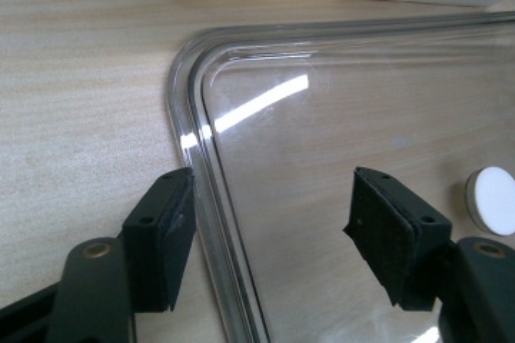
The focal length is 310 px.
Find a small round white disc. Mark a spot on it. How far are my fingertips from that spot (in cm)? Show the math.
Where the fingertips would meet: pixel (270, 192), depth ~ 11.4 cm
Small round white disc: pixel (494, 199), depth ~ 17.1 cm
Ahead = object depth - fingertip depth = 17.1 - 11.4 = 5.7 cm
Right of the fingertips ~ 13.0 cm
Down from the fingertips ~ 0.8 cm
Total distance = sqrt(ahead**2 + right**2 + down**2) = sqrt(5.7**2 + 13.0**2 + 0.8**2) = 14.2 cm
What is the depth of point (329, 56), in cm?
15.1
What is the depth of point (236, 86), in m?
0.125
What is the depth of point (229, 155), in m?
0.117
